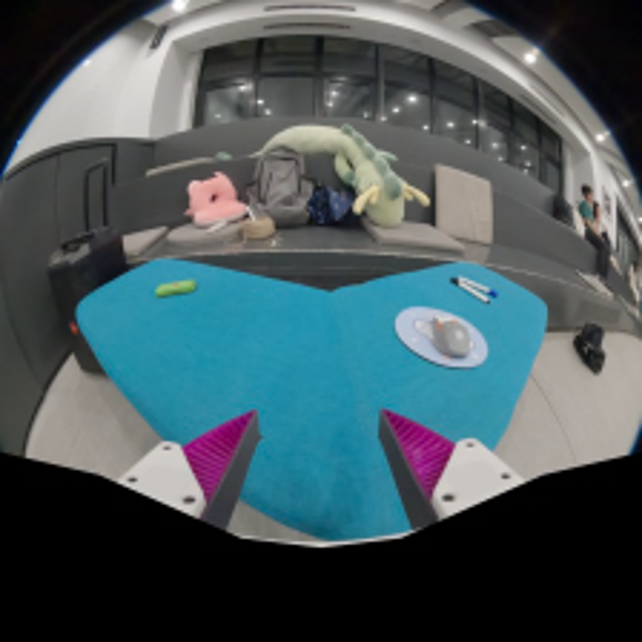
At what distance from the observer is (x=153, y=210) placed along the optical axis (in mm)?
1190

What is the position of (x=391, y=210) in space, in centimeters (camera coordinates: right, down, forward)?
(33.3, -52.1, 108.5)

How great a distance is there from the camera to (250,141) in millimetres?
1521

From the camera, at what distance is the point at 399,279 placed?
69.6 cm

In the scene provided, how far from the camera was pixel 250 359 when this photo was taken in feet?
1.263

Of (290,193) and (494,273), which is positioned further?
(290,193)

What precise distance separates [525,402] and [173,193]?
179.9cm

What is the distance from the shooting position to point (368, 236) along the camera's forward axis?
3.701ft

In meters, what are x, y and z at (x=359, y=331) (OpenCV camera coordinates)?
(0.071, 0.020, 0.462)

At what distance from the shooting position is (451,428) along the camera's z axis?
277 millimetres

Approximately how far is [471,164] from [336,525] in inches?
102.17

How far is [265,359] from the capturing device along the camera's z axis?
386 millimetres

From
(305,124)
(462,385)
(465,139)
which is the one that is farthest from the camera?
(465,139)

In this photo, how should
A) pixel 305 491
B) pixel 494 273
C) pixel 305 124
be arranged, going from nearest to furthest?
pixel 305 491 < pixel 494 273 < pixel 305 124

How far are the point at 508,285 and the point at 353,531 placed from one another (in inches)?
37.52

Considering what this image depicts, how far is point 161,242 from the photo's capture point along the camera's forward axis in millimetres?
1047

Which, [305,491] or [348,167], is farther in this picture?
[348,167]

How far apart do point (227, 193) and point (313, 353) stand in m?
1.192

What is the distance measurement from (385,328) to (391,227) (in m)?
0.858

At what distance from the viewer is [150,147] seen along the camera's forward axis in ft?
4.214

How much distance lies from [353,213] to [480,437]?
4.143ft

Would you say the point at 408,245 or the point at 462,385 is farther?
the point at 408,245

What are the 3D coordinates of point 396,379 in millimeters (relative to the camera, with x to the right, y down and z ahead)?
(113, 90, 358)
